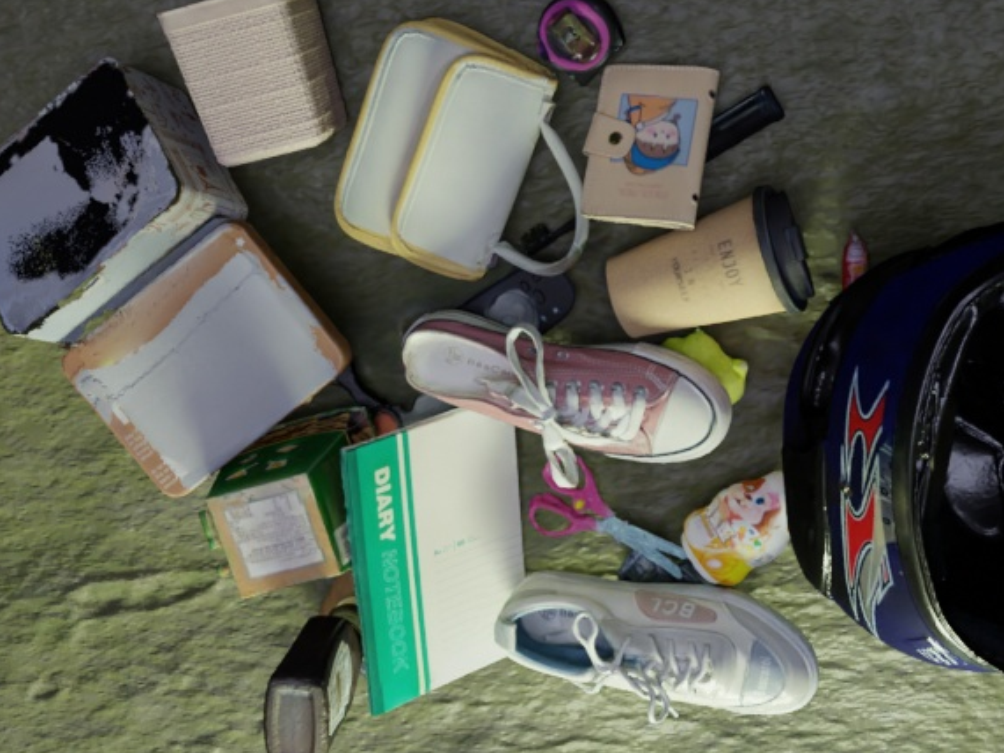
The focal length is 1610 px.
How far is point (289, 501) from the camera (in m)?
1.115
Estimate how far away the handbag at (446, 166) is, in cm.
113.0
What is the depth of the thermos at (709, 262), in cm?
113.1
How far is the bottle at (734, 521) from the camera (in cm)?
119.1
